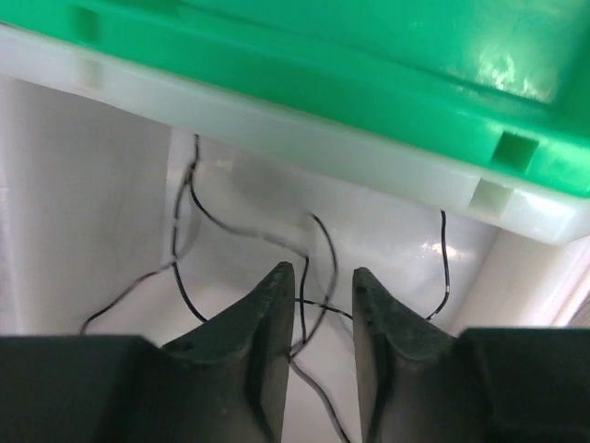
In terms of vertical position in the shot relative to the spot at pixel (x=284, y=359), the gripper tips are further up.
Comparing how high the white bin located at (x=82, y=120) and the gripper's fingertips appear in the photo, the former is higher.
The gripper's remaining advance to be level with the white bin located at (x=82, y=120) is 0.017 m.
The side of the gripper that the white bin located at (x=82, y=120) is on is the left.
